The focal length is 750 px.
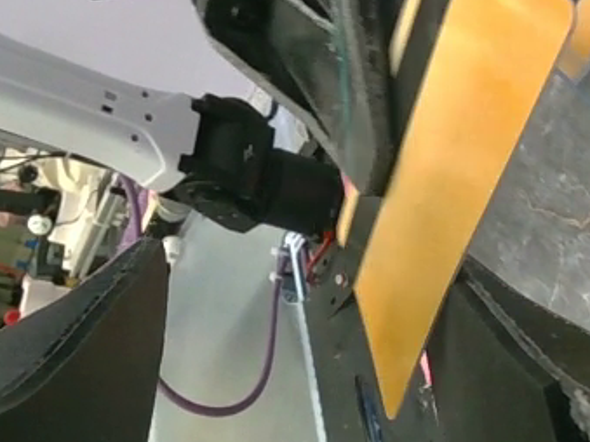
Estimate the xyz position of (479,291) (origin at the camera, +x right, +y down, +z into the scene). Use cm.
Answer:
(2.7, 1.0, 11.1)

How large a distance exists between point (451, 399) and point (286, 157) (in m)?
0.492

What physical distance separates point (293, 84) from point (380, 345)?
65 millimetres

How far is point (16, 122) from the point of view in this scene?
491 millimetres

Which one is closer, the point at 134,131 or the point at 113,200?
the point at 134,131

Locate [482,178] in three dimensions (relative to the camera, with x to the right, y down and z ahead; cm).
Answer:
(3.0, -0.7, 12.1)

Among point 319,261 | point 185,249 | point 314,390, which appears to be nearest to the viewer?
point 314,390

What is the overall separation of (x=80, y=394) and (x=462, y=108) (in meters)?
0.076

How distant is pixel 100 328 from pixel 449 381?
0.183 feet

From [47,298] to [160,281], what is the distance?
95.6 cm

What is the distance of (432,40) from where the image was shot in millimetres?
135

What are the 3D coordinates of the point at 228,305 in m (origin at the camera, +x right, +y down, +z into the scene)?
(-0.069, 0.088, 0.800)

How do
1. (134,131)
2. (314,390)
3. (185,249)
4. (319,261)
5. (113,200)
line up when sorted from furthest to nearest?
(113,200)
(185,249)
(319,261)
(314,390)
(134,131)

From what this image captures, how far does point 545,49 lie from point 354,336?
1.493 feet

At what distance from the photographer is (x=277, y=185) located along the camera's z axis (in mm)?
593

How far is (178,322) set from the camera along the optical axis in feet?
3.094

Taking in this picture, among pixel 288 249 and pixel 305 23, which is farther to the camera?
pixel 288 249

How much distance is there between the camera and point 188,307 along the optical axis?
0.921m

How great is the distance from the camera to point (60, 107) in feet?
1.617

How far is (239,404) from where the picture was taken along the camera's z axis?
68.1 cm

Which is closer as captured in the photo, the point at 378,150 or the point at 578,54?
the point at 378,150

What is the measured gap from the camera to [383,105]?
0.148 meters

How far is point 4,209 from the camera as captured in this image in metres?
1.517
